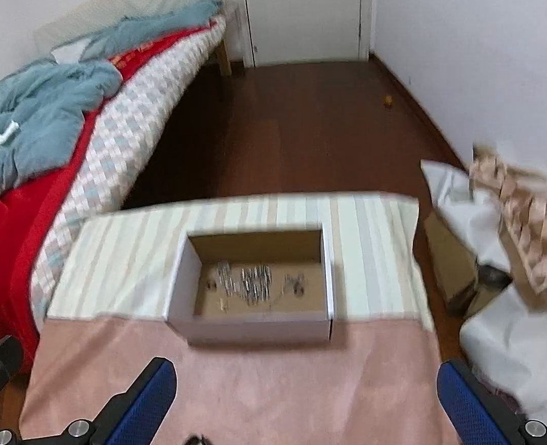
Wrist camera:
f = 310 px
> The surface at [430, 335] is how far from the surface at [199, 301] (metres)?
0.320 metres
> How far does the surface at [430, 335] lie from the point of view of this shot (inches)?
14.5 inches
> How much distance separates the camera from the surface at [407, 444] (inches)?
9.9 inches
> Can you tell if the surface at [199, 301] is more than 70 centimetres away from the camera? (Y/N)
N
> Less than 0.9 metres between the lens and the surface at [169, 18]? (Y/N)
N
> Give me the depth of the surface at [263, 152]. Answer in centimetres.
139.5 centimetres
